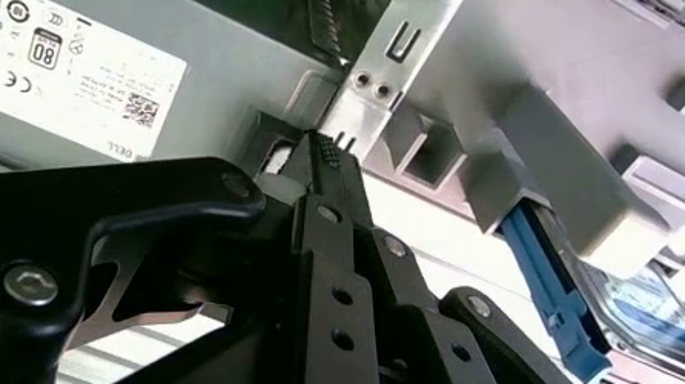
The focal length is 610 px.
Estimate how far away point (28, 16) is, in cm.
18.3
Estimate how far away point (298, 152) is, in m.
0.159
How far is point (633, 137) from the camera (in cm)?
36.1
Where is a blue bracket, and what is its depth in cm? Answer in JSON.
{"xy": [561, 306], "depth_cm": 28.3}
